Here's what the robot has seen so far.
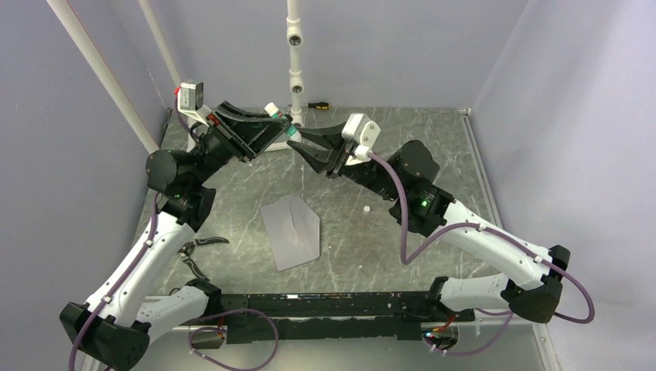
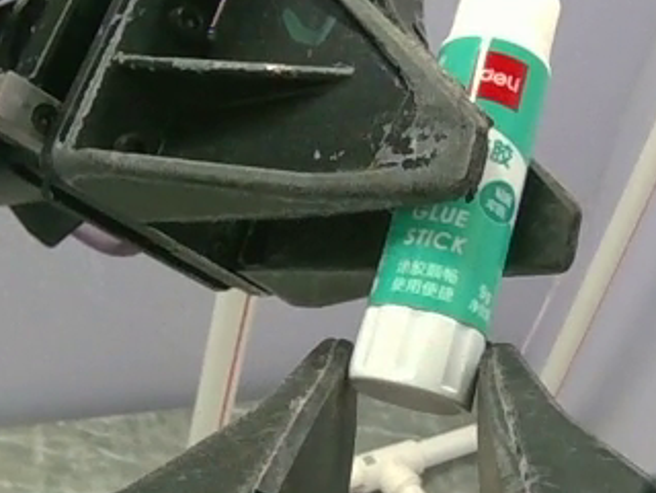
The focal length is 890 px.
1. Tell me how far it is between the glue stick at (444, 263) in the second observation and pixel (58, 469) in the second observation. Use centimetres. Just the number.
68.7
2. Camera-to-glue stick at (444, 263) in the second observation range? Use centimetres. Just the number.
13.1
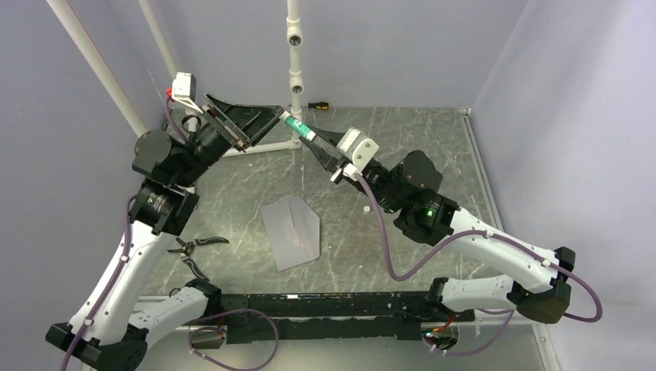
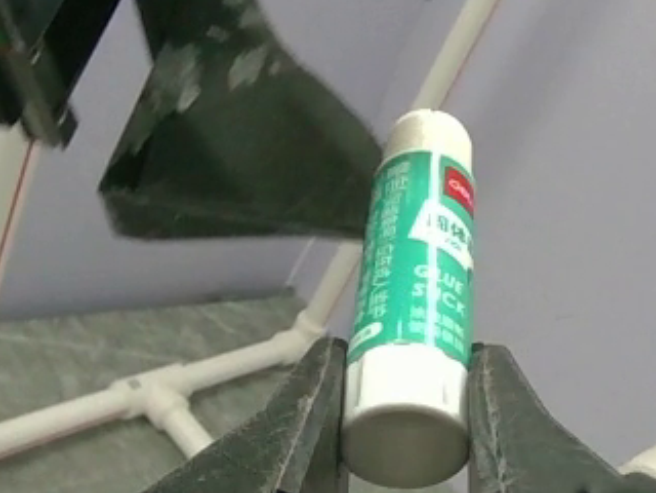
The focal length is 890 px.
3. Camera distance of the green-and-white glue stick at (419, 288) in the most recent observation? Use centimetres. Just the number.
13.8
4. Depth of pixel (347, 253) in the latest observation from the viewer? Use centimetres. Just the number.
86.9
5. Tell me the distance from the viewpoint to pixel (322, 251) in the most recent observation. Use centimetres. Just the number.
103.4
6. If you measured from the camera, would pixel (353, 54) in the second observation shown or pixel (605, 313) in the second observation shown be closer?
pixel (353, 54) in the second observation shown
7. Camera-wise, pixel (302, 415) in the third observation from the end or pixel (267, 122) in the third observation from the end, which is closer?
pixel (302, 415) in the third observation from the end
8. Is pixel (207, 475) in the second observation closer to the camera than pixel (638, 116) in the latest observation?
yep
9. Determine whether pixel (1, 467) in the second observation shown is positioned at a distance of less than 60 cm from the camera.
nope
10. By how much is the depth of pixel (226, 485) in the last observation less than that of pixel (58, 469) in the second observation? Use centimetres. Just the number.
66.5
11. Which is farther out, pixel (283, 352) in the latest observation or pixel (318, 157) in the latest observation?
pixel (283, 352) in the latest observation
